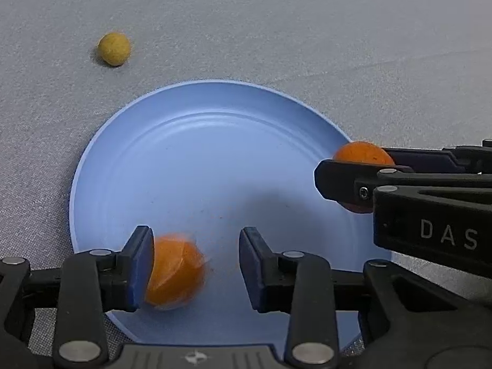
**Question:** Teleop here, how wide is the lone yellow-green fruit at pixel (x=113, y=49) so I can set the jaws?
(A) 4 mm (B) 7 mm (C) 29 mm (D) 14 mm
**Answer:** C

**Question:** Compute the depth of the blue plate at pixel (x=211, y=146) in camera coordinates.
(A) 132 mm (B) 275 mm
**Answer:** B

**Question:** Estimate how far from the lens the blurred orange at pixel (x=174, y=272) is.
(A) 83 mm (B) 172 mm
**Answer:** B

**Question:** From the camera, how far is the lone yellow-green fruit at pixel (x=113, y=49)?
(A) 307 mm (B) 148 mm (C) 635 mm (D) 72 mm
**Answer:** A

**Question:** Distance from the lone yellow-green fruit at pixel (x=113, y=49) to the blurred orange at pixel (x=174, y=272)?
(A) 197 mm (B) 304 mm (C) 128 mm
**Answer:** A

